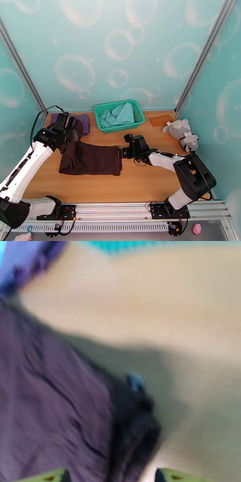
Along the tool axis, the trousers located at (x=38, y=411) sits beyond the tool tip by 9.1 centimetres.
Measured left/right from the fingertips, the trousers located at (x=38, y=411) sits 7.6 centimetres to the left.
